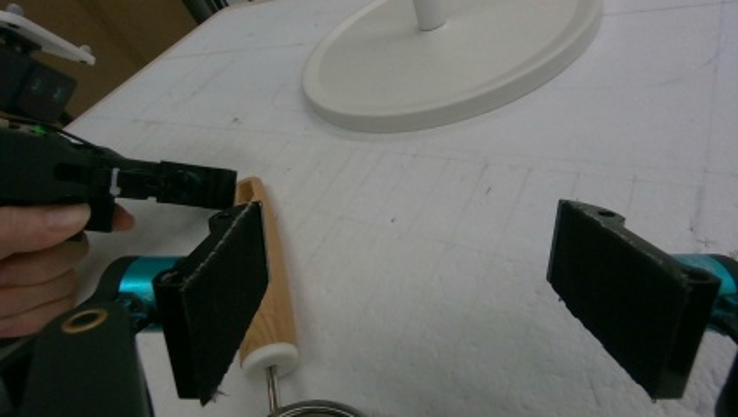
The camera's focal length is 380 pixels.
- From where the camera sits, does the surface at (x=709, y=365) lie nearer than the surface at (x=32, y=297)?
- Yes
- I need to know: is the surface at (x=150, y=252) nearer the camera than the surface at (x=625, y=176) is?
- No
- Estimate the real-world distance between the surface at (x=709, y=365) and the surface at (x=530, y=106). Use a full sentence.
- The surface at (x=709, y=365) and the surface at (x=530, y=106) sit about 131 mm from each other.
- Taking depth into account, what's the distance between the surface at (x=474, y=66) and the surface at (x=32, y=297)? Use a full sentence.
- Between the surface at (x=474, y=66) and the surface at (x=32, y=297), the distance is 260 mm.
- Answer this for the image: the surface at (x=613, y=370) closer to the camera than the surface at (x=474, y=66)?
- Yes
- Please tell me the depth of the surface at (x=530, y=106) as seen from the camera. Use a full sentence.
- The surface at (x=530, y=106) lies at roughly 192 mm from the camera.
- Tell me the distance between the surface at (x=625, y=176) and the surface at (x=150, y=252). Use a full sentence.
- The distance of the surface at (x=625, y=176) from the surface at (x=150, y=252) is about 247 mm.
